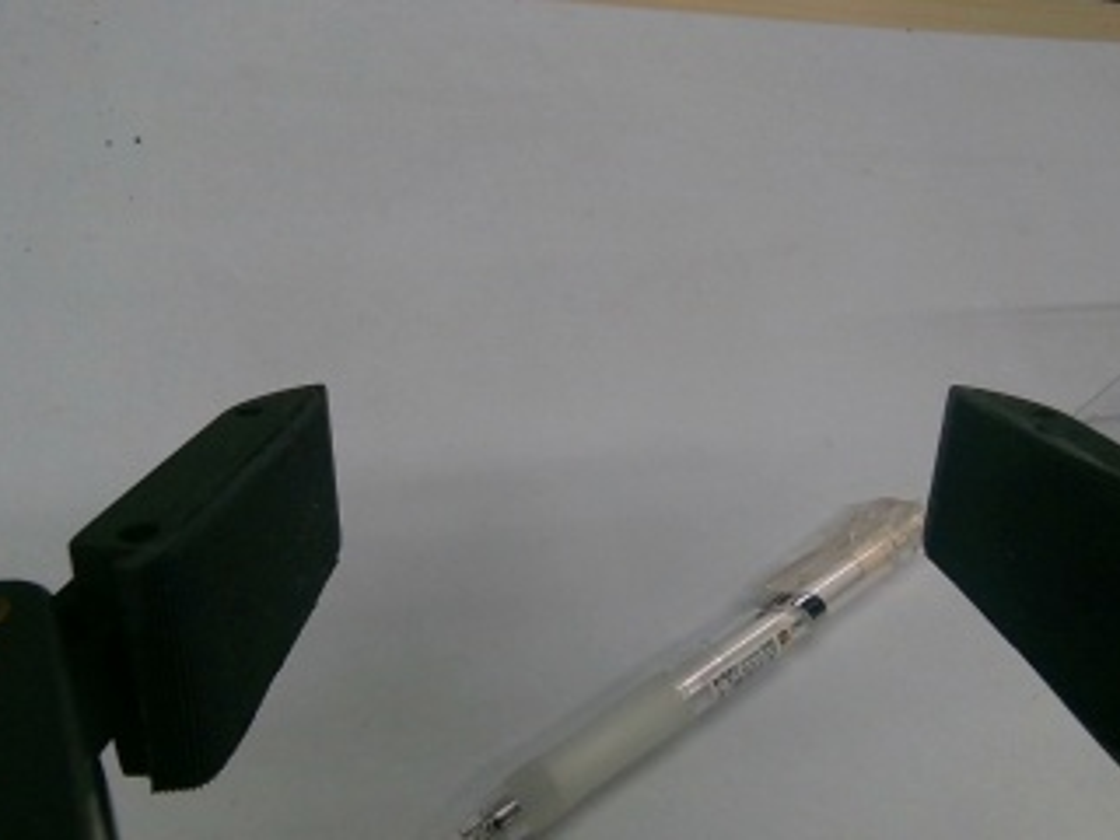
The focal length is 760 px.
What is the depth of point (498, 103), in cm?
27.6
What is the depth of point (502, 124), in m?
0.27
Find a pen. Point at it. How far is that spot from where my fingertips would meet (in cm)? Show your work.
Where the fingertips would meet: pixel (652, 434), depth: about 11.2 cm
Pen: pixel (855, 551), depth: about 19.0 cm
Forward = object depth - fingertip depth = 19.0 - 11.2 = 7.8 cm
Right of the fingertips: about 5.8 cm
Down from the fingertips: about 3.1 cm
Straight-line distance = sqrt(forward^2 + right^2 + down^2) = sqrt(7.8^2 + 5.8^2 + 3.1^2) = 10.2 cm
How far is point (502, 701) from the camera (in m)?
0.16
